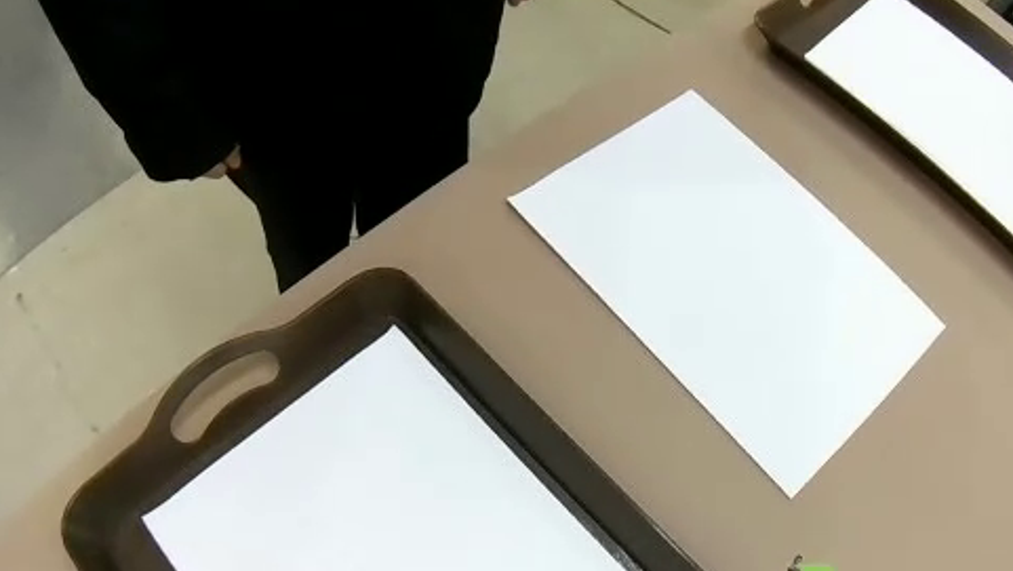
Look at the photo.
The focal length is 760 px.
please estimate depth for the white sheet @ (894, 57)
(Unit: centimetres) 65.3 centimetres
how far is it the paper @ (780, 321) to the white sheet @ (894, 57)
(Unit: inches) 14.0 inches
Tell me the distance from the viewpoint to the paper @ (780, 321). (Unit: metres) 0.522 metres
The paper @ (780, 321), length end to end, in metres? 0.283 metres
